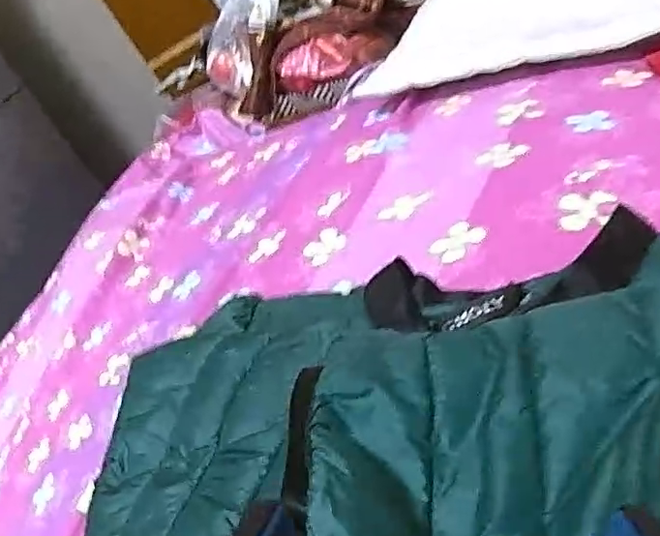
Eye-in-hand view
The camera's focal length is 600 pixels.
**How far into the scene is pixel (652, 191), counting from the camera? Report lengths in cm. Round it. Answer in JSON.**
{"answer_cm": 34}

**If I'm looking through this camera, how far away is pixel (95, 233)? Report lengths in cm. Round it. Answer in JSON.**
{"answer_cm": 87}

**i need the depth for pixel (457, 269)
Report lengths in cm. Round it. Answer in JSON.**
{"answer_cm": 39}

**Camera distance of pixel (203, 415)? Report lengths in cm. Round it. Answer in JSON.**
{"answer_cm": 33}

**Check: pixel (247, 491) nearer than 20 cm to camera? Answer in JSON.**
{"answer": false}

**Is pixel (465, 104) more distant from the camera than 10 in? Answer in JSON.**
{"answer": true}

